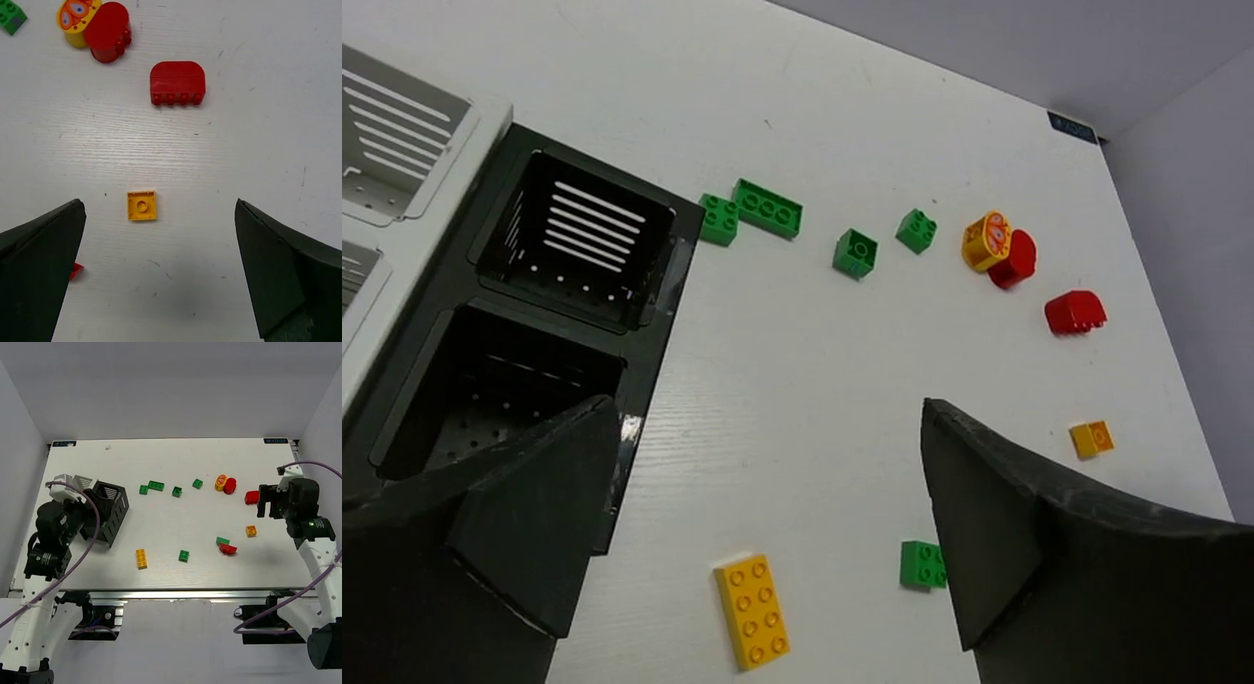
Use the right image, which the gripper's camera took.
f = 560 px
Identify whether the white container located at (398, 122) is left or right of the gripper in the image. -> left
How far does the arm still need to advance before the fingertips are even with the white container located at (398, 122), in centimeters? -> around 19.2 cm
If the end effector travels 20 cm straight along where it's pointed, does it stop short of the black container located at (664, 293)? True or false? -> false
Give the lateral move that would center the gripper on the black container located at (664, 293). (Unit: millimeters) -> 58 mm to the left
